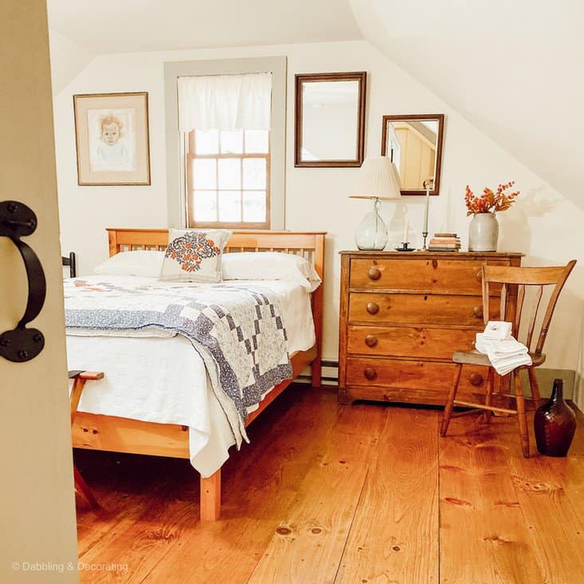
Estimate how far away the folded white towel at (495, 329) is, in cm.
254.3
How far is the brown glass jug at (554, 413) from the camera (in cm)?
240.5
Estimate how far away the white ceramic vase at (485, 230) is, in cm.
305.9
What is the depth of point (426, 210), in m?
3.271
